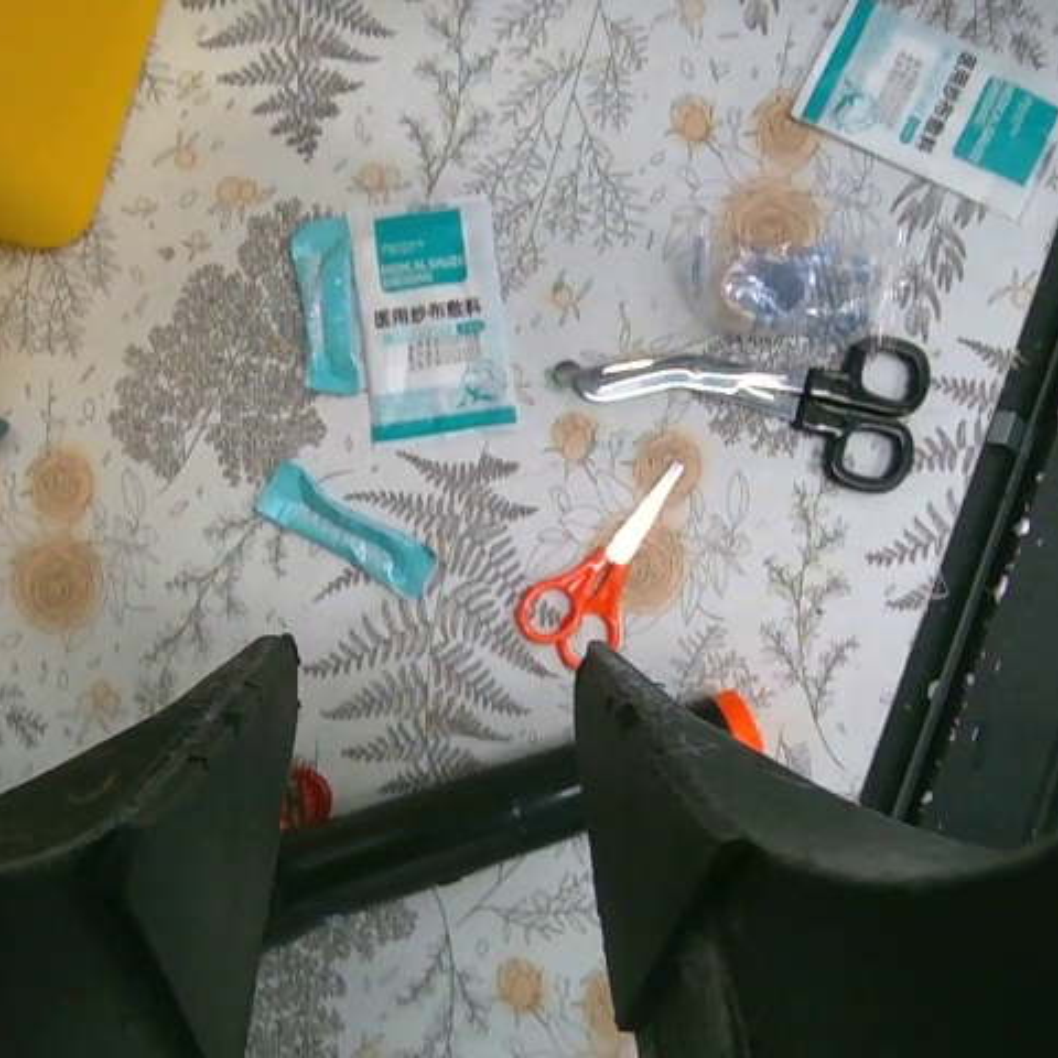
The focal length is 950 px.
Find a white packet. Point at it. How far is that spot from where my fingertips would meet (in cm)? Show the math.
Where the fingertips would meet: at (429, 659), depth ≈ 14.9 cm
White packet: at (929, 100), depth ≈ 38.0 cm
Ahead = object depth - fingertip depth = 38.0 - 14.9 = 23.1 cm
Right of the fingertips ≈ 19.9 cm
Down from the fingertips ≈ -19.7 cm
Total distance = sqrt(ahead^2 + right^2 + down^2) = sqrt(23.1^2 + 19.9^2 + (-19.7)^2) = 36.3 cm
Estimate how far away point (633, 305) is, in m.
0.386
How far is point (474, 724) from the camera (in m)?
0.382
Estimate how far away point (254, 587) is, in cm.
38.9
